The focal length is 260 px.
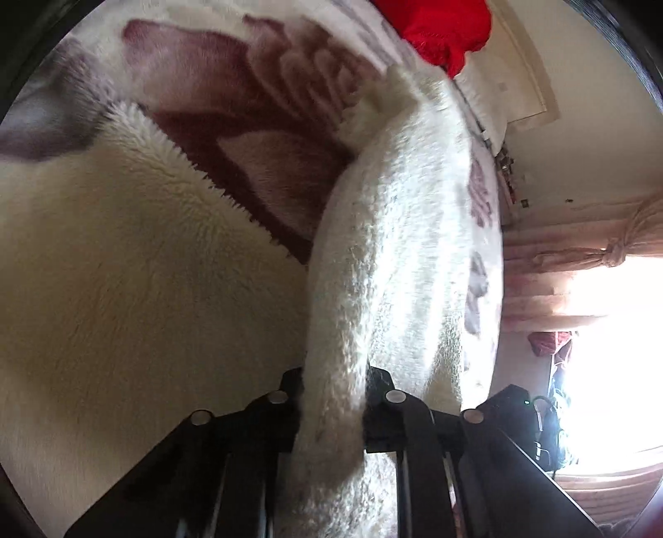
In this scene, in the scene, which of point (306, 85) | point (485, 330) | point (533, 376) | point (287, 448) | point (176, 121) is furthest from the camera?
point (533, 376)

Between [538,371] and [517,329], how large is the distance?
0.287 meters

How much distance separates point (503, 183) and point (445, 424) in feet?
5.054

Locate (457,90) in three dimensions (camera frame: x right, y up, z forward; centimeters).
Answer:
(50.6, 77.1, 72.0)

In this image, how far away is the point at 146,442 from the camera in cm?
8.8

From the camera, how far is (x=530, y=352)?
1.043 metres

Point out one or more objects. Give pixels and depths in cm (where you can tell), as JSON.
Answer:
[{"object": "floral blanket", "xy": [232, 95], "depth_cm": 14.4}, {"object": "white fleece garment", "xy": [385, 265]}, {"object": "red cloth", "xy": [439, 29]}]

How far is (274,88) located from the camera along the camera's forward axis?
0.553ft

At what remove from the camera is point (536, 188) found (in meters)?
1.247

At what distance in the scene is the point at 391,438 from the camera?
6.8cm

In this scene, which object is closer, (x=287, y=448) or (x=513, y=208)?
(x=287, y=448)

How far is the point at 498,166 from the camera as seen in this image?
1.081 m

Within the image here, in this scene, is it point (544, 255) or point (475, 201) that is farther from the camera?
point (544, 255)

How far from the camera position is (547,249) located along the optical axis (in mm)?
1094

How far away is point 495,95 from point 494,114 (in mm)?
182

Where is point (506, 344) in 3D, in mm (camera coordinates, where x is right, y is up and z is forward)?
(1006, -377, 1177)

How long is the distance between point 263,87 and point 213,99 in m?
0.050

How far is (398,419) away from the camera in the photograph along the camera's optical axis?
7.2 cm
